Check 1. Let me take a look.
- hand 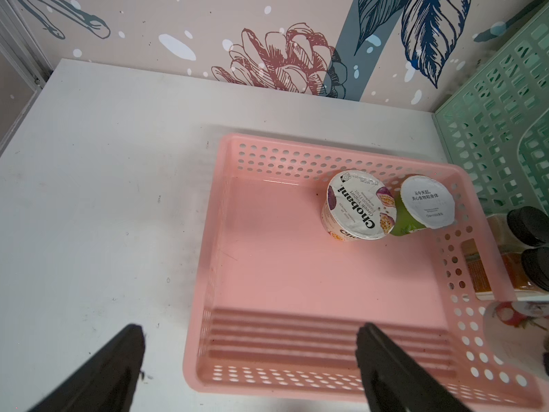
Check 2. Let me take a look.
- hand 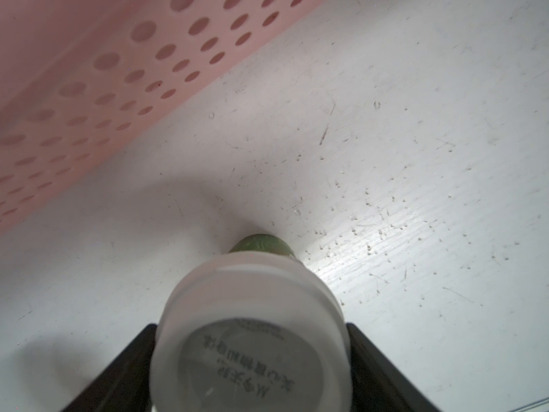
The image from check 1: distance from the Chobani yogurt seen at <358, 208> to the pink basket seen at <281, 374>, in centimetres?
20.1 cm

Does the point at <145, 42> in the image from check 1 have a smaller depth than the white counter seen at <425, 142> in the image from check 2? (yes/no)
No

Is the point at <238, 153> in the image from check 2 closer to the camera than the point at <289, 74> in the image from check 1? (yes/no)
Yes

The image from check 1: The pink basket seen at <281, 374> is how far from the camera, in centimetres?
23.8 cm

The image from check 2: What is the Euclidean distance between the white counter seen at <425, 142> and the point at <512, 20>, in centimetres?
6.7 cm

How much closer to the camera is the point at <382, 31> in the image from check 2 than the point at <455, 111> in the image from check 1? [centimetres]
33.9 cm

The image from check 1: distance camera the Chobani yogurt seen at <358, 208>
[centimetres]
31.5 cm

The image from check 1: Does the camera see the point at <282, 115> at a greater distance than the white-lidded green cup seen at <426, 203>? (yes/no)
Yes

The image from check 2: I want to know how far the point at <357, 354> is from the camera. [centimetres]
8.2 cm

